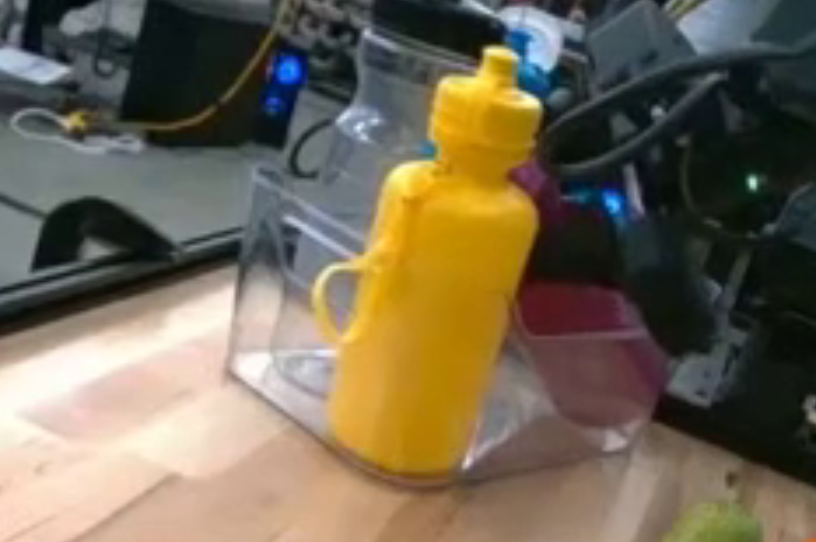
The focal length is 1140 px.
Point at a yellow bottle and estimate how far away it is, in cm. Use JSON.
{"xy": [439, 264], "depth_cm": 49.3}
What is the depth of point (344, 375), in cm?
53.5
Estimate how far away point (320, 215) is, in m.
0.540
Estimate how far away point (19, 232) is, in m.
2.993
